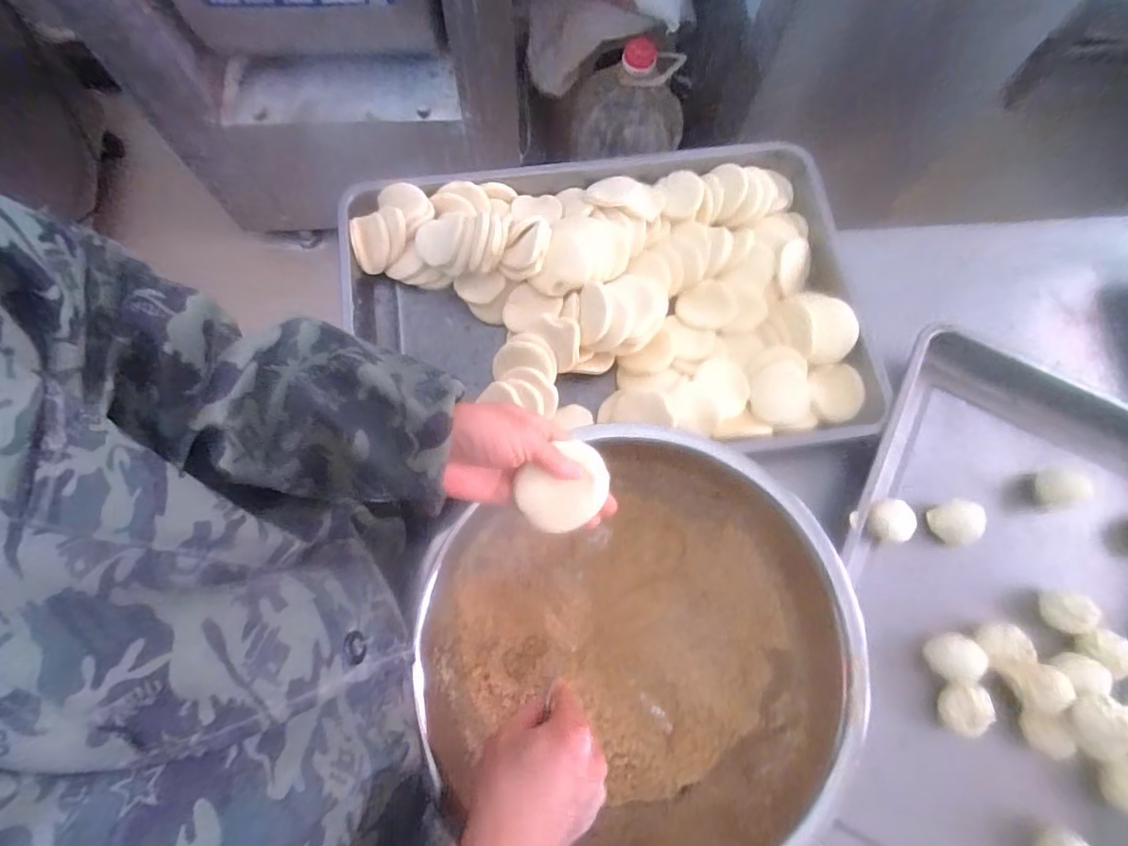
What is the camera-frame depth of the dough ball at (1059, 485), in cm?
63.7
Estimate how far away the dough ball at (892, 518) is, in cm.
60.7
